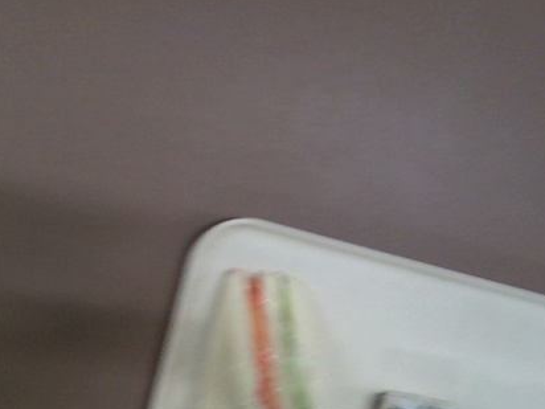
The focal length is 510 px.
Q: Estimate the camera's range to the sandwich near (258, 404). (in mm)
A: 334 millimetres.
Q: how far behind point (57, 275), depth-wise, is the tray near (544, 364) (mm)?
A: 51 millimetres.
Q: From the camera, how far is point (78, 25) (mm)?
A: 307 millimetres.
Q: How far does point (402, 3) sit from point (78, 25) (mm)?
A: 198 millimetres.
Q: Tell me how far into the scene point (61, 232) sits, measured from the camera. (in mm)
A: 312 millimetres.
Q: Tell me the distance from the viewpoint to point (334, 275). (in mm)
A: 338 millimetres.
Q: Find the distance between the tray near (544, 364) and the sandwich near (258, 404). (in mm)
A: 202 millimetres.
